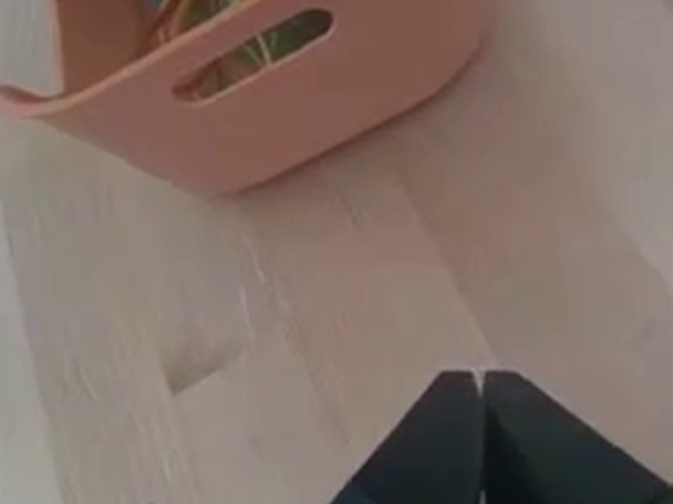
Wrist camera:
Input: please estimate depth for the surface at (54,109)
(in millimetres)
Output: ~238 mm
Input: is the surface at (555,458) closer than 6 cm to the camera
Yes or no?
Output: no
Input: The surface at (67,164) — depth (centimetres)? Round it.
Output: ~35 cm
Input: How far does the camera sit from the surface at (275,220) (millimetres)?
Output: ~292 mm
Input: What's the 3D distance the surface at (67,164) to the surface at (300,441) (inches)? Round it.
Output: ~6 in
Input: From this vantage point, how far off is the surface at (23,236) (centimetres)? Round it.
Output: ~34 cm
